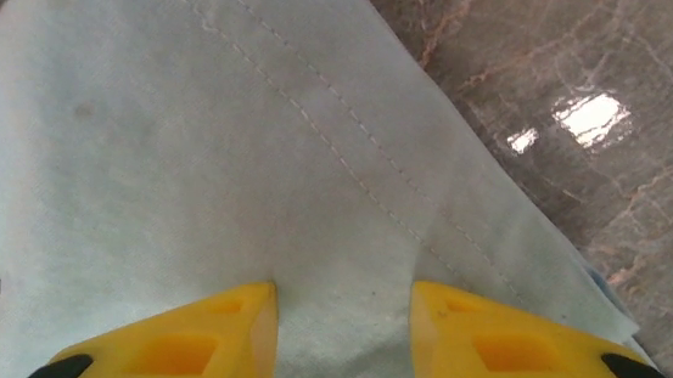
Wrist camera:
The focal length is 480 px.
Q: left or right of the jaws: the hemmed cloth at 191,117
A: left
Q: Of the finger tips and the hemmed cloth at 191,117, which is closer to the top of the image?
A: the hemmed cloth at 191,117
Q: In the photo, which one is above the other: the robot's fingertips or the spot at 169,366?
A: the robot's fingertips
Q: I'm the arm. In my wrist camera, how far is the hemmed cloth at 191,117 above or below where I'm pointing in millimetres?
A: up 36mm
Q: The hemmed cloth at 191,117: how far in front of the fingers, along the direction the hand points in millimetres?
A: roughly 9mm
